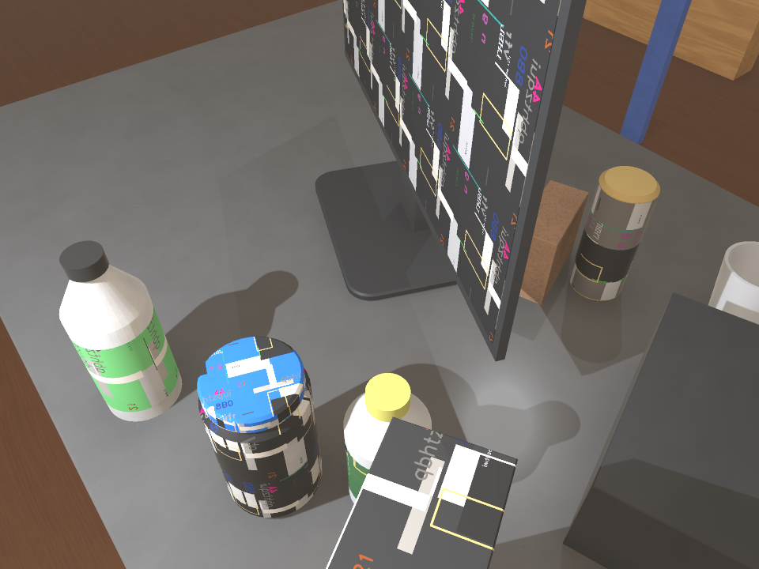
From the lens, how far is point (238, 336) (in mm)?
616

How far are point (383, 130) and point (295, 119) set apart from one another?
0.719 feet

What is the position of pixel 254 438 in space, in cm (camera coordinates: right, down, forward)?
(-8.0, 9.8, 40.4)

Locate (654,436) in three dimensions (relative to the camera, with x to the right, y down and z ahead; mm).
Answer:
(187, 104, 432)

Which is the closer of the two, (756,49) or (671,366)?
(671,366)

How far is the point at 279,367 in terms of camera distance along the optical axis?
0.421 metres

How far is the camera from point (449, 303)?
0.645m

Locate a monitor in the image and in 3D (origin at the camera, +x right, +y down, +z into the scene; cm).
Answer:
(451,147), at (5.7, -10.8, 49.8)

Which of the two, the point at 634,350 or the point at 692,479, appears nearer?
the point at 692,479

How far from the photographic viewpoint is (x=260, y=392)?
16.02 inches

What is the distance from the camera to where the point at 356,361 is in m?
0.594

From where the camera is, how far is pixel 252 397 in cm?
40.4

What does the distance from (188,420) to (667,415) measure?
38.4 cm

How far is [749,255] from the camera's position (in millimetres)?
598

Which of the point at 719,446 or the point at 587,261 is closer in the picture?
the point at 719,446

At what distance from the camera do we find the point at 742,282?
0.556 metres

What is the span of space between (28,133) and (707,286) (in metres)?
0.871

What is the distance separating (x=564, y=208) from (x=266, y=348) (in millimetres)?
340

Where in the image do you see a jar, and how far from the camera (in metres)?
(262, 424), 0.397 metres
